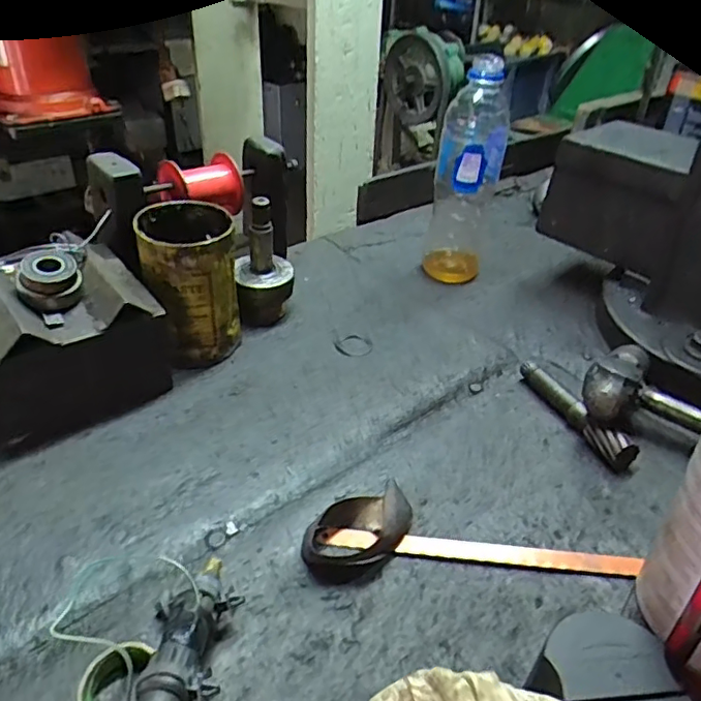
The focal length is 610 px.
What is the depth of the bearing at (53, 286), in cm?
41.4
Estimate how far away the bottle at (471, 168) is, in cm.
59.9
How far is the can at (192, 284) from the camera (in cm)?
49.0
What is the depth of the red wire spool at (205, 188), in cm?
51.7
